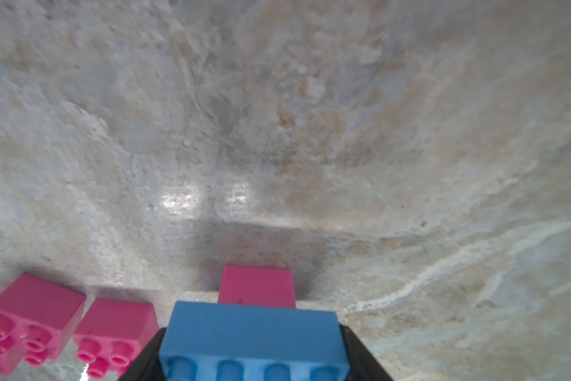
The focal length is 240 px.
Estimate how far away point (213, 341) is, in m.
0.079
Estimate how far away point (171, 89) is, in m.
0.074
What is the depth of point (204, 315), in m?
0.085
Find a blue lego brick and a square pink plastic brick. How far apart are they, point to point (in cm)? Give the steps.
Blue lego brick: pixel (230, 344), depth ≈ 7.9 cm
Square pink plastic brick: pixel (117, 328), depth ≈ 11.8 cm
Gap in the image plane ≈ 6.2 cm
Depth gap = 11.8 - 7.9 = 3.9 cm
Distance = √(gap in the image plane² + depth gap²) = √(6.2² + 3.9²) = 7.3 cm
